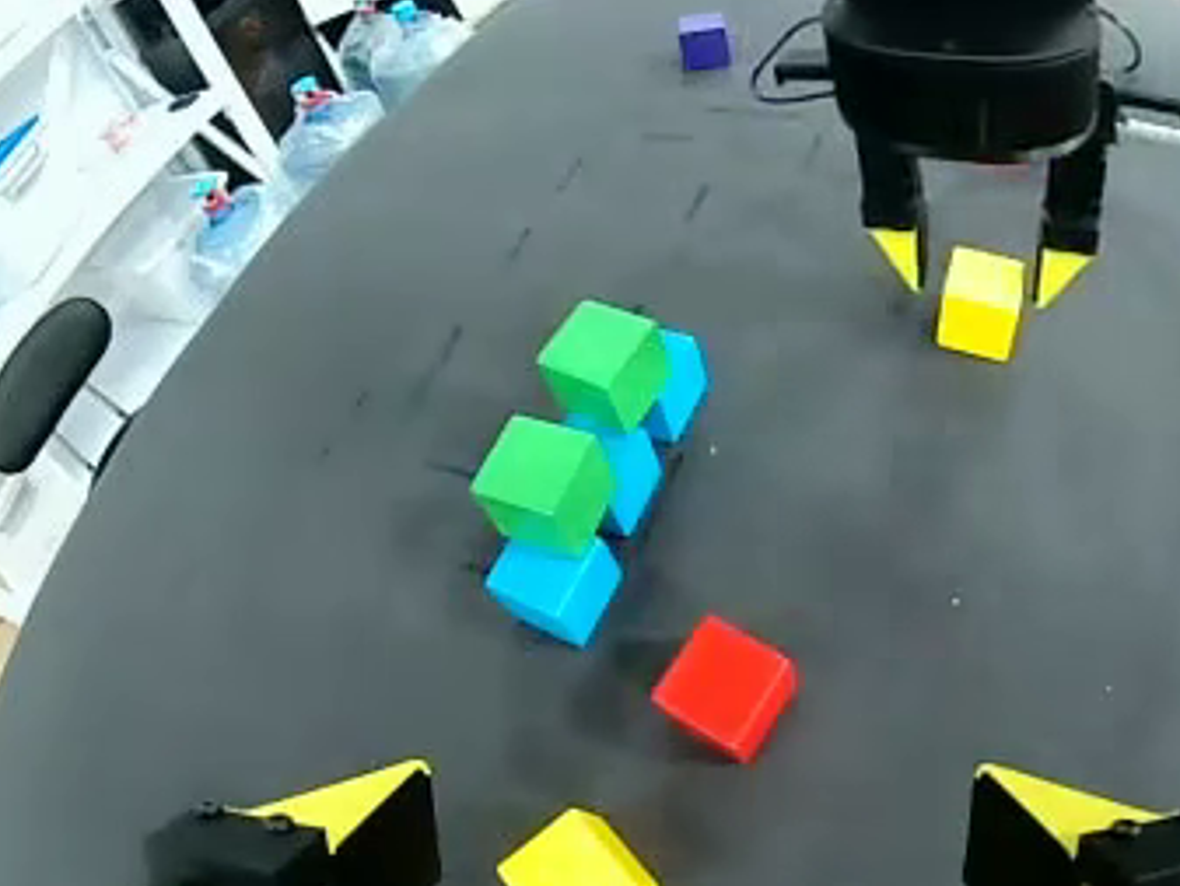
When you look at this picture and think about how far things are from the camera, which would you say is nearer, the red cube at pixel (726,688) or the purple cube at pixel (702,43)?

The red cube.

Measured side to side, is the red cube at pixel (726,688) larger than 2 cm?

Yes.

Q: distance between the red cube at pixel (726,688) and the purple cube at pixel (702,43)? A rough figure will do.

About 0.40 m.

